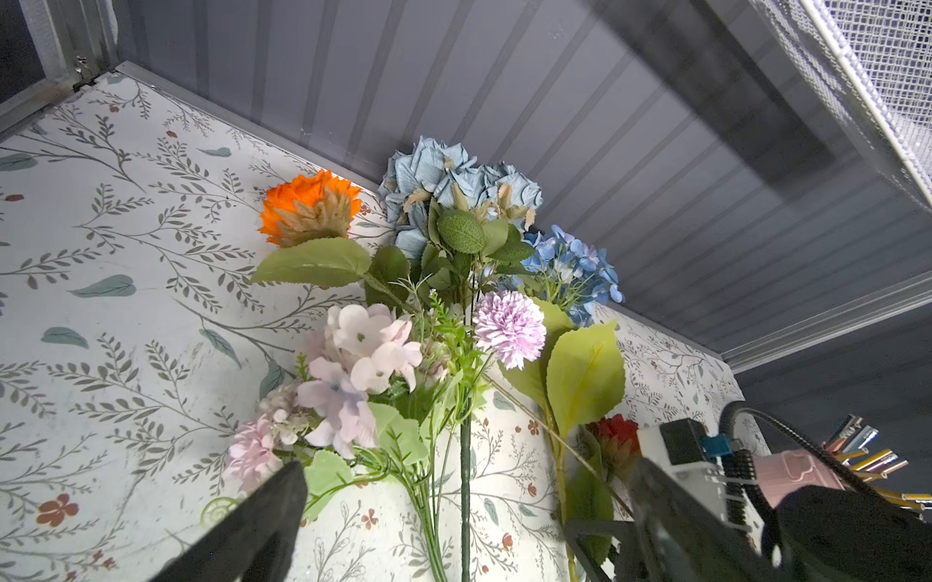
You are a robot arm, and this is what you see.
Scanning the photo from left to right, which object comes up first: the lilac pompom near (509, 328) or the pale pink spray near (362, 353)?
the pale pink spray
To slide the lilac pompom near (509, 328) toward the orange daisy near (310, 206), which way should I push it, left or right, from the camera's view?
left
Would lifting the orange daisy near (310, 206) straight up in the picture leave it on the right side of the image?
no
